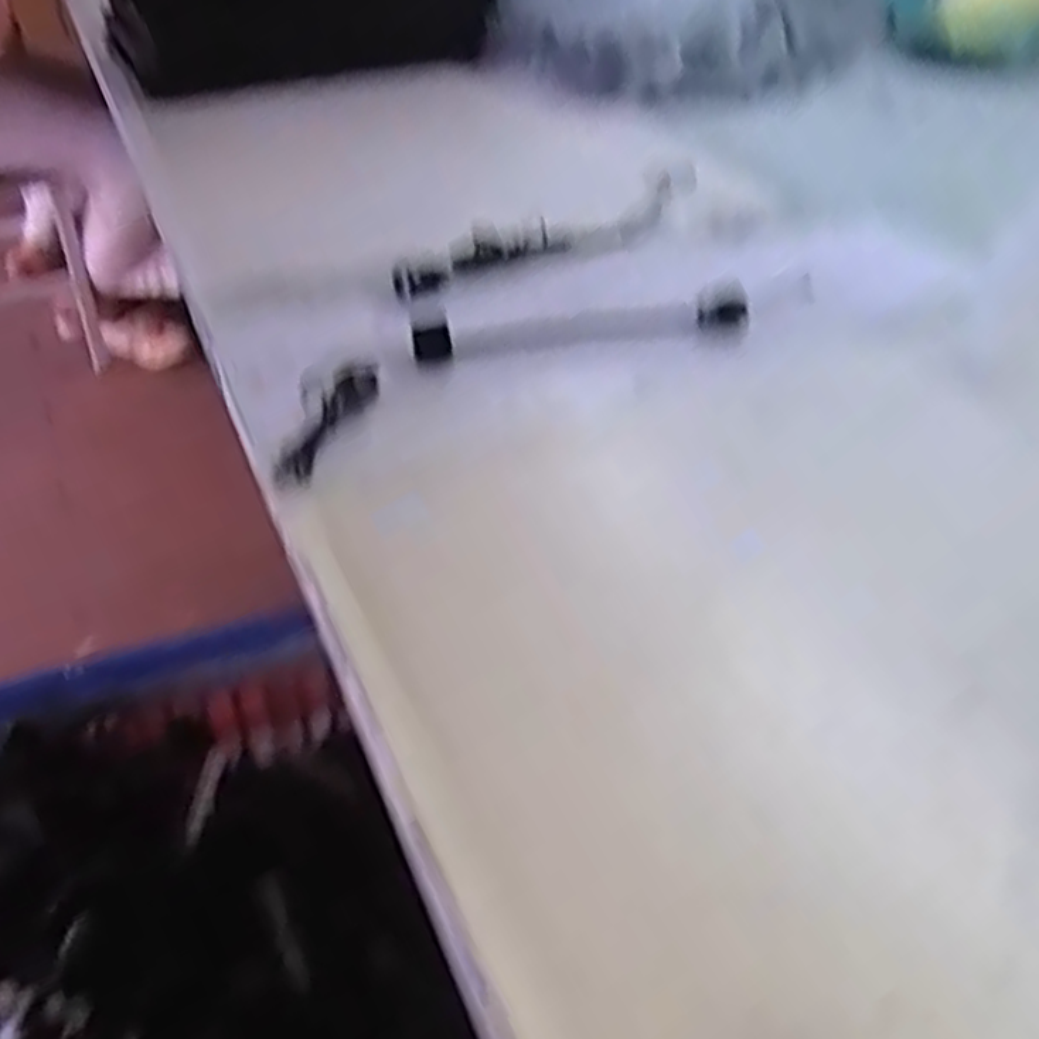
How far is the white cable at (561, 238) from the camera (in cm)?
89.3
